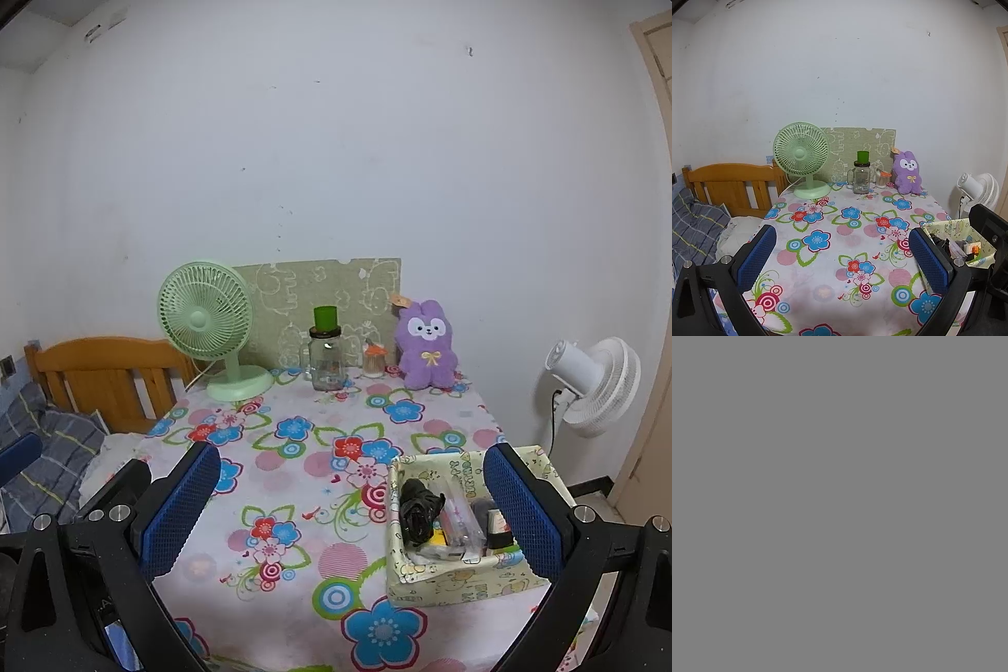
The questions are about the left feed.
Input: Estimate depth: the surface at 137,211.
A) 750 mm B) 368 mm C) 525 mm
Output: A)
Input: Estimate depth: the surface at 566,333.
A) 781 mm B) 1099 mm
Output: A)
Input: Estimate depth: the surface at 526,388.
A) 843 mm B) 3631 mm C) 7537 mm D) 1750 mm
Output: A)
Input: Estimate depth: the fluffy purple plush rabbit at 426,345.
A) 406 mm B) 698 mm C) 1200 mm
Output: B)
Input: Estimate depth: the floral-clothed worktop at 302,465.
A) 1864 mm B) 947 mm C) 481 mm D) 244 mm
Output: C)
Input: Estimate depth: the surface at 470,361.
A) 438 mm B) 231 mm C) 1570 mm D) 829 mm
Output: D)
